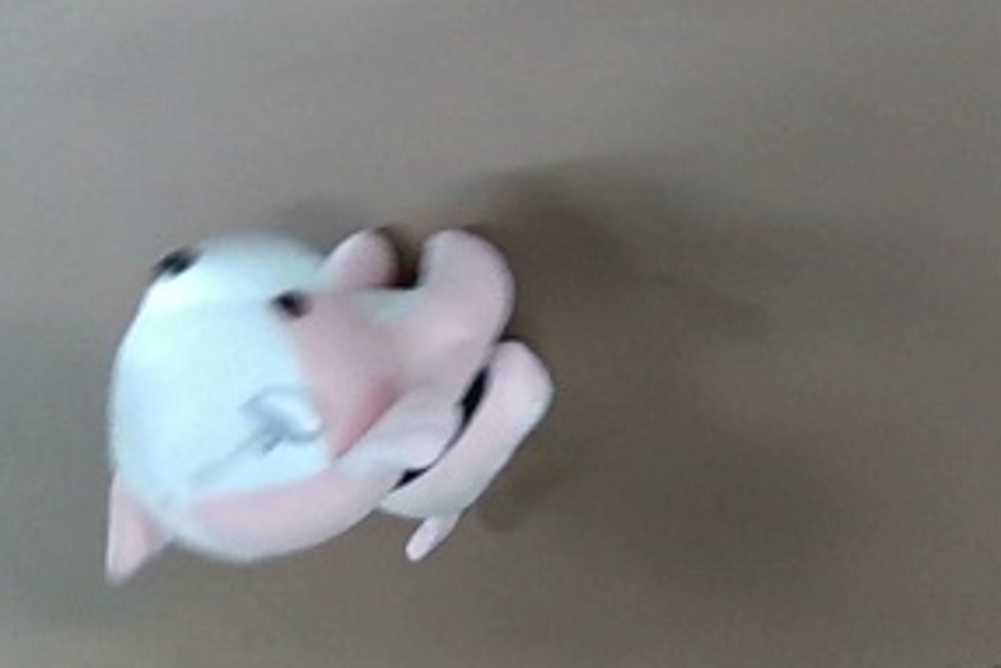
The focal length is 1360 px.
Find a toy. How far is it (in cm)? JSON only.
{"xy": [302, 393], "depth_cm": 45.5}
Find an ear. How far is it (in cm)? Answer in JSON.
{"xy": [131, 533], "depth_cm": 50.5}
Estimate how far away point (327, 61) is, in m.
0.579
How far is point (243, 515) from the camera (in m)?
0.457
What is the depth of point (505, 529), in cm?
62.1
